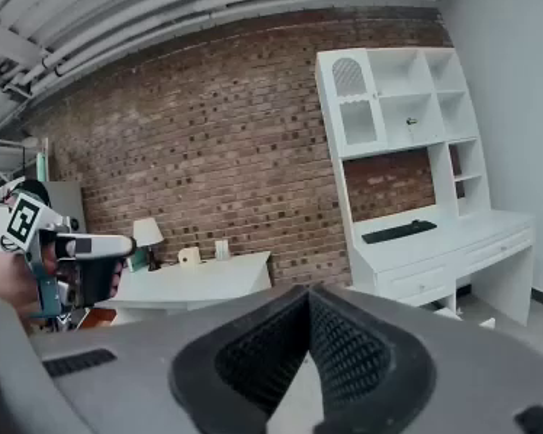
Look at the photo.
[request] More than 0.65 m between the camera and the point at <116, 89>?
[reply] yes
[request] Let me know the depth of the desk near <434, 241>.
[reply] about 0.94 m
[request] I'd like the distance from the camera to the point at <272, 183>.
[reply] about 1.53 m
